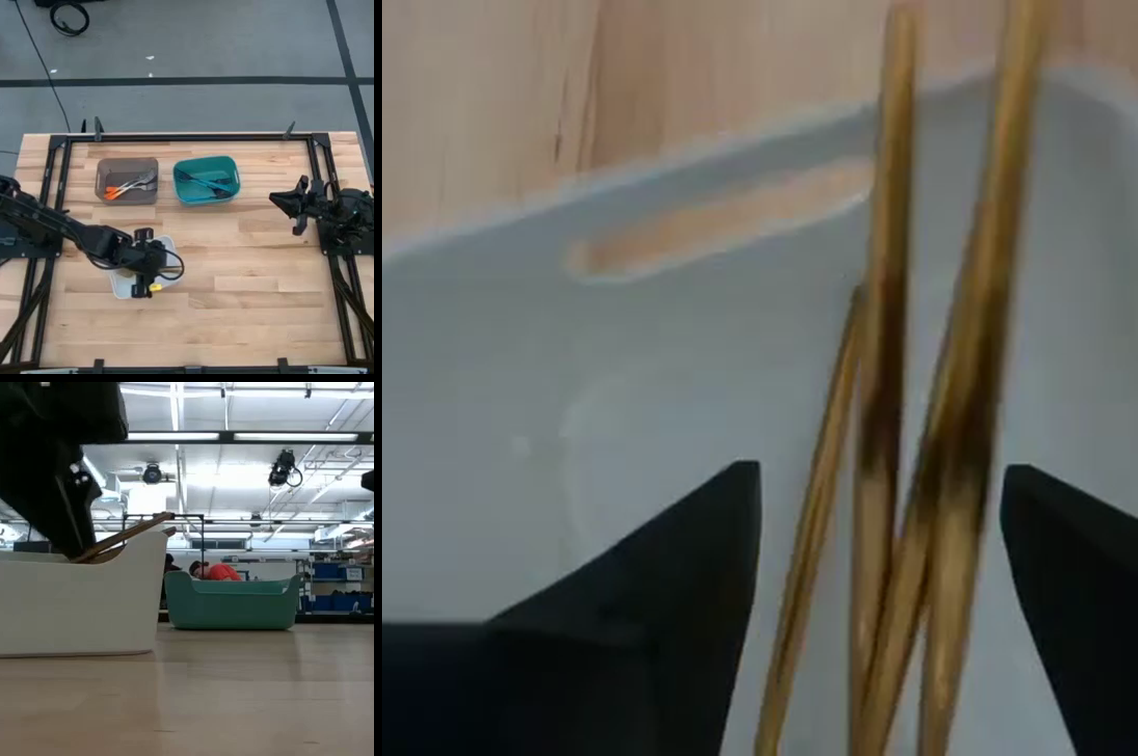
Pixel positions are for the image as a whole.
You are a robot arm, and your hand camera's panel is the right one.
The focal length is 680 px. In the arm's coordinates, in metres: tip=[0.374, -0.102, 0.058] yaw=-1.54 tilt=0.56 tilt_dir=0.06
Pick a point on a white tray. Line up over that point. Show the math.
White tray: at (431, 421)
Spot straight below the gripper: (877, 512)
Gap right in the picture ≈ -0.115 m
Gap up in the picture ≈ 0.024 m
Picture right, in the arm's axes = (cos(yaw), sin(yaw)) = (cos(-1.54), sin(-1.54)) = (0.031, -1.000)
Picture up, in the arm's axes = (-sin(yaw), cos(yaw)) = (1.000, 0.031)
Move = gap right × picture right + gap up × picture up = -0.115 × (0.031, -1.000) + 0.024 × (1.000, 0.031) = (0.020, 0.116) m
New position = tip + move = (0.374, -0.102) + (0.020, 0.116) = (0.394, 0.014) m
Distance to move = √(0.020² + 0.116²) = 0.118 m
Lined up to begin with (within 0.02 m)? 0.118 ≥ 0.02, so no
